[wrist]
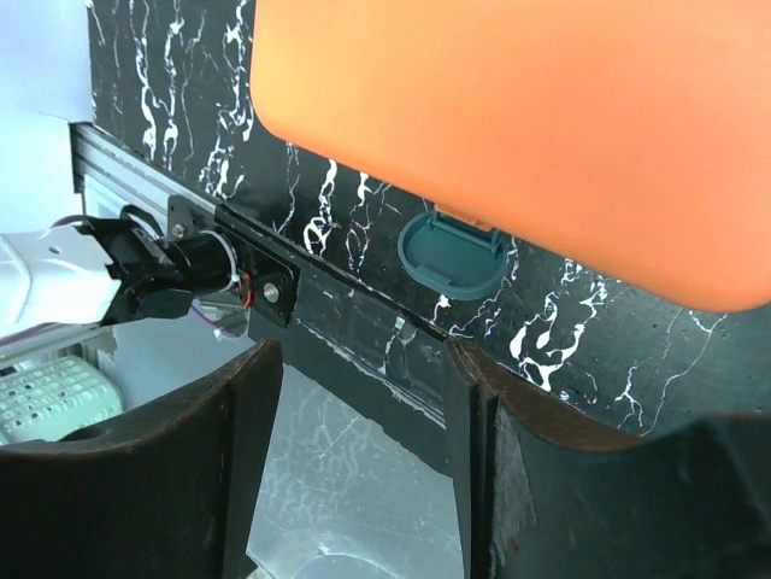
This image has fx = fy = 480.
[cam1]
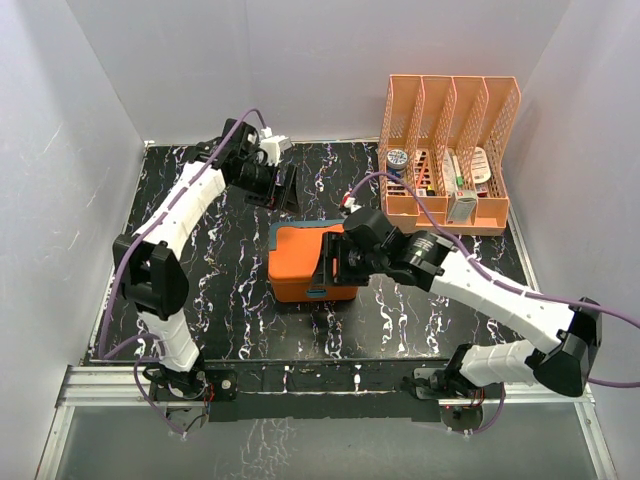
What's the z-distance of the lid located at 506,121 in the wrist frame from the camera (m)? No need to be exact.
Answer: 0.15 m.
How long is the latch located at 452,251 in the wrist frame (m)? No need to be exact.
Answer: 0.05 m.
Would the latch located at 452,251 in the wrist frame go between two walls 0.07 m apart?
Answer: Yes.
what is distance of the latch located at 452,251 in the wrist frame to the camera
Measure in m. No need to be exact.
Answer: 0.20 m.
